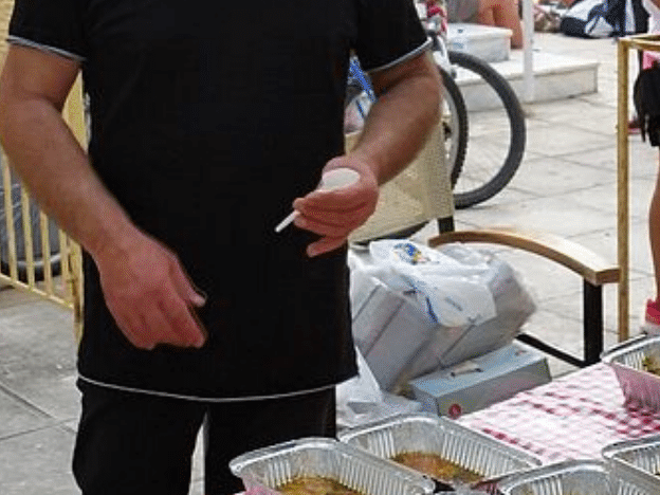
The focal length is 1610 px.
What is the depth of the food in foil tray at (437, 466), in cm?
230.5
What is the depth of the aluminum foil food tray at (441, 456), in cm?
234.8
